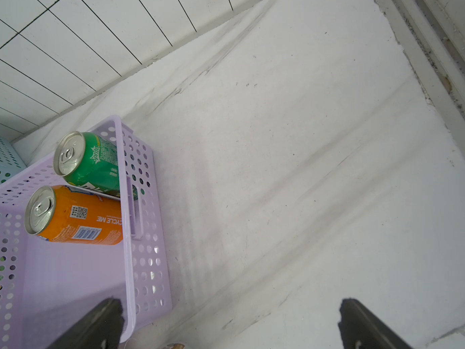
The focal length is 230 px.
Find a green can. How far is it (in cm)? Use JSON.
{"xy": [85, 158], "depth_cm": 26.6}
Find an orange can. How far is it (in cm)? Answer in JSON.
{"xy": [69, 214], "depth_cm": 27.1}
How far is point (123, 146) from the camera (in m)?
0.293
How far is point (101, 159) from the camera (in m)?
0.280
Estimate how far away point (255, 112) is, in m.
0.323
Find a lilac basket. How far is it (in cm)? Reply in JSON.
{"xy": [51, 279], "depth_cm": 38.9}
